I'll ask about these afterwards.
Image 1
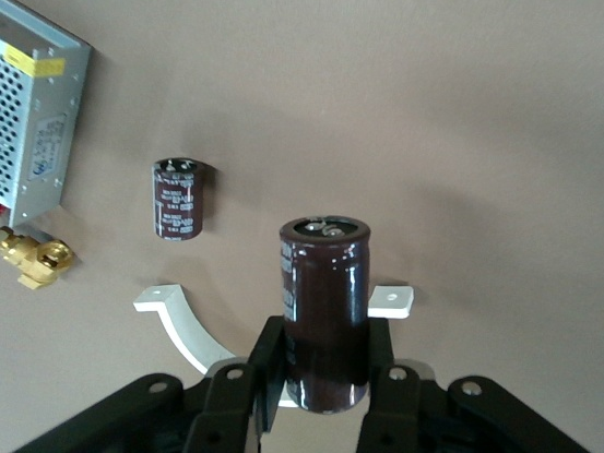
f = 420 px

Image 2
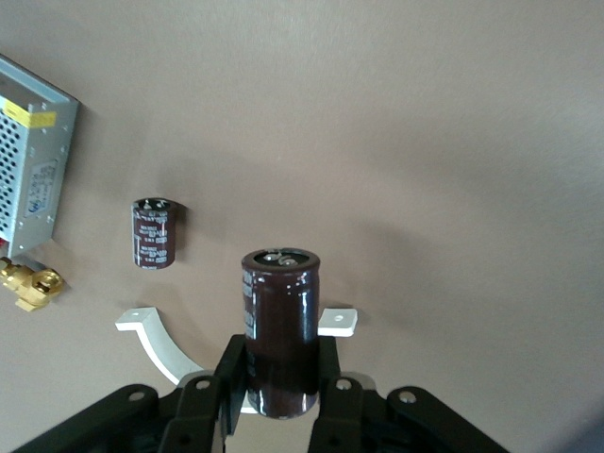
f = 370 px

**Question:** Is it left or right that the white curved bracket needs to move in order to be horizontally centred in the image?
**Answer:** right

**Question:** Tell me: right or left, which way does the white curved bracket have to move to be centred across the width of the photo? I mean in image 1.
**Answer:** right

